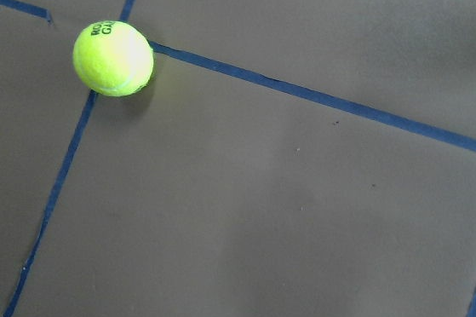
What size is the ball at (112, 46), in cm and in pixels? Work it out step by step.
Physical span ≈ 6.5 cm
Edge pixels: (112, 20), (112, 95)
Span in pixels = 95 - 20 = 75 px
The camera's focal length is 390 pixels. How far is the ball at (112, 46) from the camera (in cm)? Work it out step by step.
Depth = focal length * physical span / span in pixels = 390 * 6.5 / 75 = 33.8 cm
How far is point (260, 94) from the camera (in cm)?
37.4
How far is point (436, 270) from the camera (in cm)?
33.2
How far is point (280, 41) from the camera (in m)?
0.375
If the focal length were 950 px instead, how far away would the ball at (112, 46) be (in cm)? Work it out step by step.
Depth = focal length * physical span / span in pixels = 950 * 6.5 / 75 = 82.3 cm
